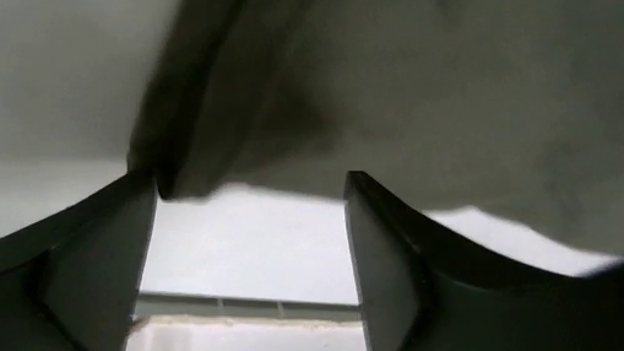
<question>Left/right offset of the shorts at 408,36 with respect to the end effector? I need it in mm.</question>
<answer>To line the gripper up with the shorts at 408,36, it needs to move 43 mm to the right.</answer>
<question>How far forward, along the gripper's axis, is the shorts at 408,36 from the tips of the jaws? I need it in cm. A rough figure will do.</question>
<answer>The fingertips would draw even with the shorts at 408,36 after a forward move of 2 cm.</answer>
